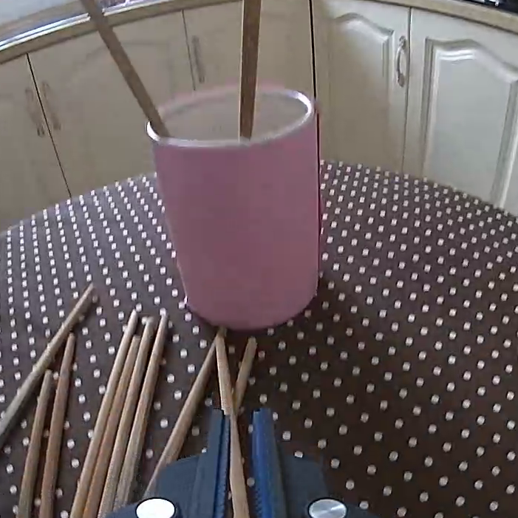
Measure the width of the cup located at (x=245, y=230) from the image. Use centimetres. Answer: 7.8 cm
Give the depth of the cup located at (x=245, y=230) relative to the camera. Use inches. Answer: 8.2 in
